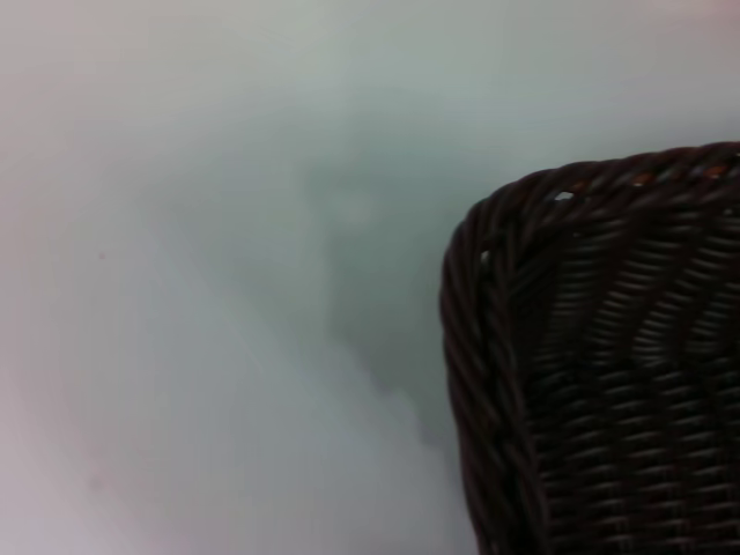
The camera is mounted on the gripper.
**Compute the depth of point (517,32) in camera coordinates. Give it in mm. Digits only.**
333

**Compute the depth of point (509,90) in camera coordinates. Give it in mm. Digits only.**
326

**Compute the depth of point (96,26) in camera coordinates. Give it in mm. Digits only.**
324

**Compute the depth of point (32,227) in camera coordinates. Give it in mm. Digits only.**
300

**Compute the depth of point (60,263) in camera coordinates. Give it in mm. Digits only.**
296

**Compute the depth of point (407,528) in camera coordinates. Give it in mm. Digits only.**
275

